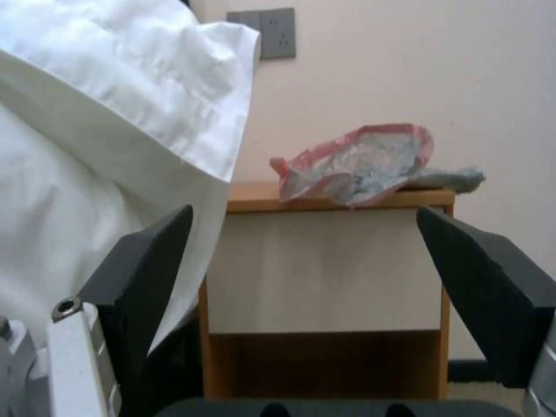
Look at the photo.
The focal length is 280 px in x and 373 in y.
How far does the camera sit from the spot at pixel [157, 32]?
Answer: 23.6 cm
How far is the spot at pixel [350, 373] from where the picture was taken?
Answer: 71.8 cm
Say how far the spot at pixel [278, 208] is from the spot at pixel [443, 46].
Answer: 59.7 cm
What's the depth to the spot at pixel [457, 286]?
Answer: 9.9 cm
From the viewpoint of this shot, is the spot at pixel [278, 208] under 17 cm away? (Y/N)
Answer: N
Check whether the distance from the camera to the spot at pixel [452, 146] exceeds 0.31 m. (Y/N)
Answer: Y
